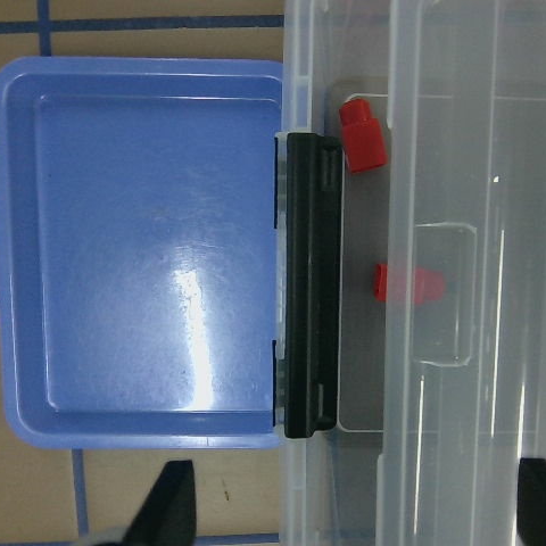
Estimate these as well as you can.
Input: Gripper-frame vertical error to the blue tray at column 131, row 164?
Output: up by 12.2 centimeters
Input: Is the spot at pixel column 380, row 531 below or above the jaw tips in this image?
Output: below
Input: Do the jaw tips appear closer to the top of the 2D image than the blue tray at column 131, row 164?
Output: no
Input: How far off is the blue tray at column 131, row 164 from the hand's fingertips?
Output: 38.4 centimeters
